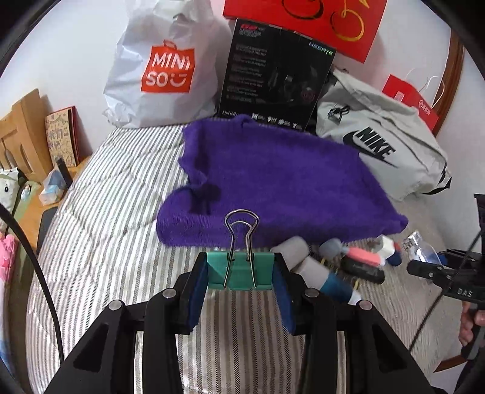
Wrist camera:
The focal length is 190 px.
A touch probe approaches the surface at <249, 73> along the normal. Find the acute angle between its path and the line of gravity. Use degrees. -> 89
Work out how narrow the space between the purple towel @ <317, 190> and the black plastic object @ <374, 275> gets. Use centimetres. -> 2.2
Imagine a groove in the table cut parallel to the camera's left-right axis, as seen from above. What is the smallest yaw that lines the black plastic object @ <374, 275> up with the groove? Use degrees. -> 21
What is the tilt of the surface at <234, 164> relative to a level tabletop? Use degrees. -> 2
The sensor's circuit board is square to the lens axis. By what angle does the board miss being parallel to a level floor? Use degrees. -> 44
